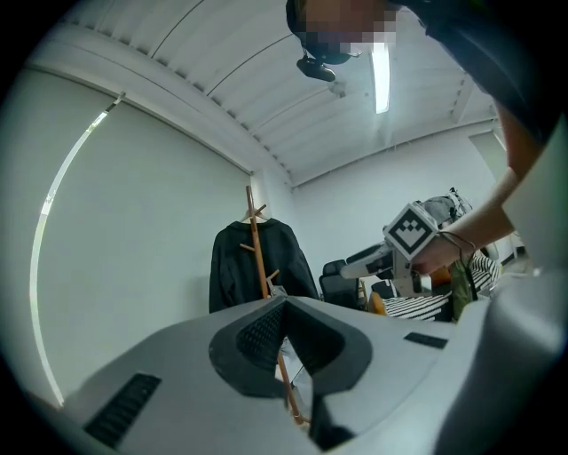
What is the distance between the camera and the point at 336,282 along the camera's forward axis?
1735 millimetres

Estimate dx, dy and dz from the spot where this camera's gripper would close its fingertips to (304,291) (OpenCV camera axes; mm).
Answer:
(105, 305, 591)

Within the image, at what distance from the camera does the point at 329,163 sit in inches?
100.75

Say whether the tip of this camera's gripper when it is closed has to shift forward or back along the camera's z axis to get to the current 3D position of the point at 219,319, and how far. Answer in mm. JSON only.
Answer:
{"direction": "back", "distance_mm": 41}

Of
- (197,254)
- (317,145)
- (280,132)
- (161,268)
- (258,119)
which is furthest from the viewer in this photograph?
(317,145)

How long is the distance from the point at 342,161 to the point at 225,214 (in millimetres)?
2425

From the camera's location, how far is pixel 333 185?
255.5 cm

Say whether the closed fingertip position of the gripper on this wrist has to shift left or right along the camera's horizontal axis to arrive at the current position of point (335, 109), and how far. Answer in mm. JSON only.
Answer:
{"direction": "right", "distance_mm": 731}

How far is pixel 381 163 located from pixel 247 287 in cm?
303.5

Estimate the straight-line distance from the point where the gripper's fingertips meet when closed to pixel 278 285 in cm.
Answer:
67.1

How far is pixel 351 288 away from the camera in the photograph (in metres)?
1.59

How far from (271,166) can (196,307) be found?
222.8cm

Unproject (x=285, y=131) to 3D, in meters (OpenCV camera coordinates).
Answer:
(0.011, -1.484, 1.805)

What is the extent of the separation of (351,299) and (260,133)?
2.70 m

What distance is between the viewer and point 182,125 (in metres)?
1.00

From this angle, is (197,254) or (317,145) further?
(317,145)

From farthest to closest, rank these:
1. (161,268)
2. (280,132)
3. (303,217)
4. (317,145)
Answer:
(303,217) > (317,145) > (280,132) > (161,268)

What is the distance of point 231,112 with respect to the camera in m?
1.35

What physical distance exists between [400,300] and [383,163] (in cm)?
243.5

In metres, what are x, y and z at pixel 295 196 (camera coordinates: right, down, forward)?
(0.231, -0.676, 2.897)

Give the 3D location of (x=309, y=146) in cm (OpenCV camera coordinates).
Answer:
(44.2, -145.8, 216.9)

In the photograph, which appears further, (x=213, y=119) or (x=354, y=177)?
(x=354, y=177)

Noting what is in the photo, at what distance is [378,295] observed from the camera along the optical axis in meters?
1.72

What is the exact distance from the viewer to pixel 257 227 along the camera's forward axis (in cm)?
81.6

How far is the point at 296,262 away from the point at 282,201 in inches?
63.84

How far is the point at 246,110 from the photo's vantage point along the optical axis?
1.38 metres

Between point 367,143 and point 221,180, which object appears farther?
point 367,143
